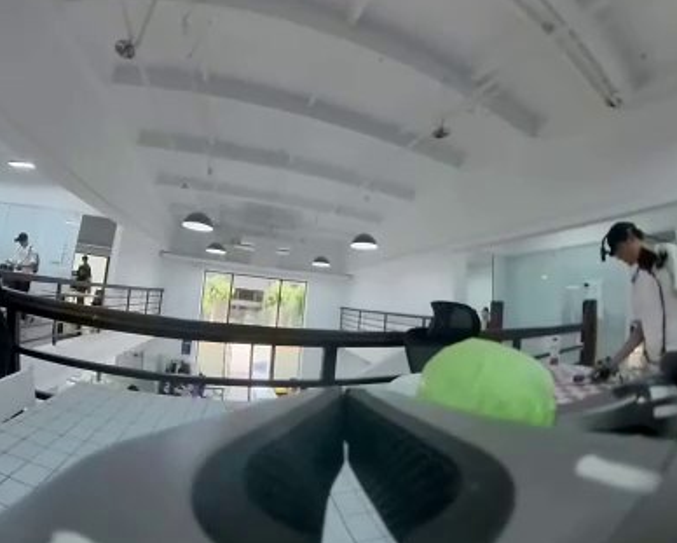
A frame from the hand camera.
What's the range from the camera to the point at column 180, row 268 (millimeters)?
Approximately 5588 mm
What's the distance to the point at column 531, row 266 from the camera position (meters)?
Approximately 4.49 m
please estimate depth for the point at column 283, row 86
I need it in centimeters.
Approximately 278 cm
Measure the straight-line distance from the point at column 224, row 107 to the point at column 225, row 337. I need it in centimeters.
Approximately 350 cm
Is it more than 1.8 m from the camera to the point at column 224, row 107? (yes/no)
Yes
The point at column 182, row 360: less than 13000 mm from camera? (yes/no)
Yes
